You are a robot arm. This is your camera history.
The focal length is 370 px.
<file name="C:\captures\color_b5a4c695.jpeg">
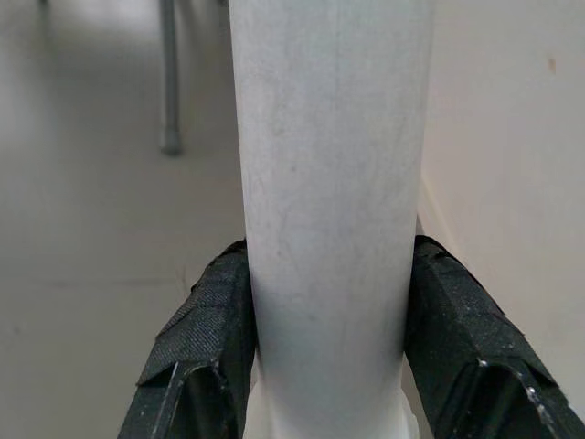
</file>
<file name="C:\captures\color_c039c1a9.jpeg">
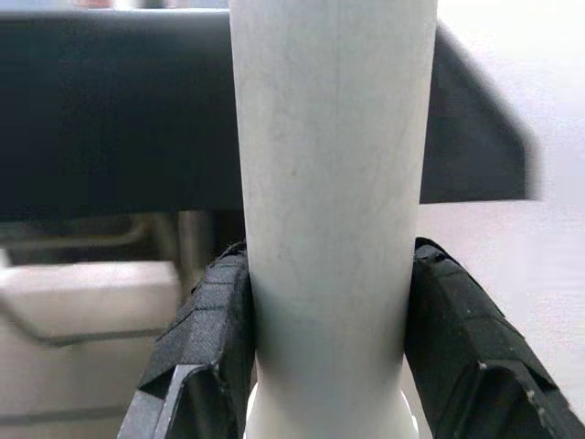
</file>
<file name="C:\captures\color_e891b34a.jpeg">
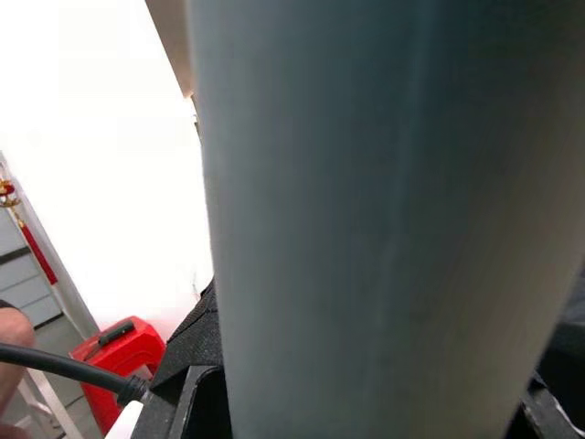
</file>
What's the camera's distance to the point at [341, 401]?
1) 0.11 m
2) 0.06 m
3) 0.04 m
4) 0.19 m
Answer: 2
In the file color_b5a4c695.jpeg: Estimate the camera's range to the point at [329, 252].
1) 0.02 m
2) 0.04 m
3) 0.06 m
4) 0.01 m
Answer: 3
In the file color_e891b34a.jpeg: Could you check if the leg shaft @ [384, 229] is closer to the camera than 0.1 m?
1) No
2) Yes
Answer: 2
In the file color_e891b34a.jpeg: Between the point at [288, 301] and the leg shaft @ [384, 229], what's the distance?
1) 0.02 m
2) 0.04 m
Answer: 1
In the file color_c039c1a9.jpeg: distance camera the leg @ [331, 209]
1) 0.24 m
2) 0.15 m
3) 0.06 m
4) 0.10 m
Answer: 3
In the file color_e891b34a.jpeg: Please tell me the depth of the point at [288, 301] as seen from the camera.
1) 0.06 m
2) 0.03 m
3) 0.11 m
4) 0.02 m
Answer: 1
